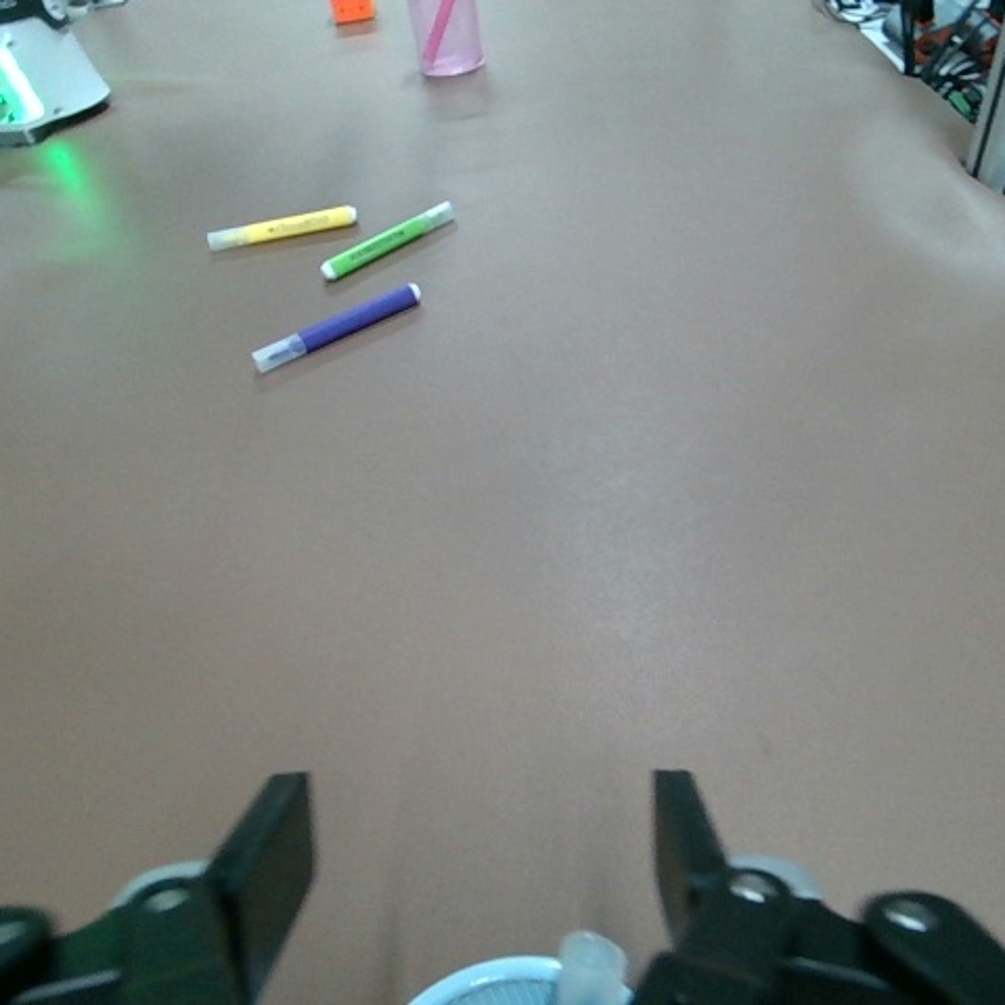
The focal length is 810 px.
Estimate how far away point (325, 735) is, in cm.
35.9
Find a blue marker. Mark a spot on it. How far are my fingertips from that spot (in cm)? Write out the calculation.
Where the fingertips would meet: pixel (481, 800), depth ≈ 16.4 cm
Blue marker: pixel (365, 315), depth ≈ 59.0 cm
Ahead = object depth - fingertip depth = 59.0 - 16.4 = 42.6 cm
Right of the fingertips ≈ -11.2 cm
Down from the fingertips ≈ -19.9 cm
Straight-line distance = √(ahead² + right² + down²) = √(42.6² + (-11.2)² + (-19.9)²) = 48.3 cm
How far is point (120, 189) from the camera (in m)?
0.840
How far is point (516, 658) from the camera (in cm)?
37.7
